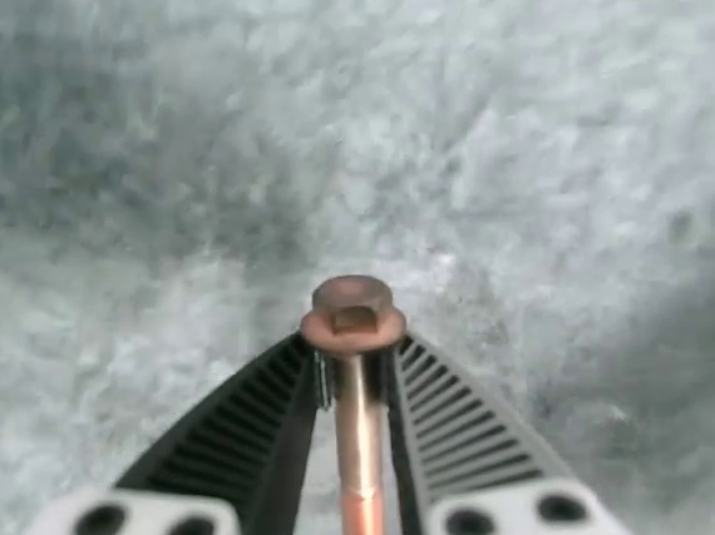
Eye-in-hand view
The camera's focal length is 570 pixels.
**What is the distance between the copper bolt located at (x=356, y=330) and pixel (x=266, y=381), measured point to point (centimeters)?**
Approx. 2 cm.

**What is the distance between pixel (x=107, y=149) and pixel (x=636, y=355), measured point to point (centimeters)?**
Approx. 16 cm.

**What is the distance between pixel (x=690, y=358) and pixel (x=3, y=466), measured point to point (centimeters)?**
Approx. 19 cm.

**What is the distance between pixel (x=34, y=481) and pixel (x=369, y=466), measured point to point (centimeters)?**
Approx. 9 cm.

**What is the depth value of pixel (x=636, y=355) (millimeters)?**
Approx. 168 mm.

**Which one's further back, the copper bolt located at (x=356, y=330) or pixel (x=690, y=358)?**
Pixel (x=690, y=358).

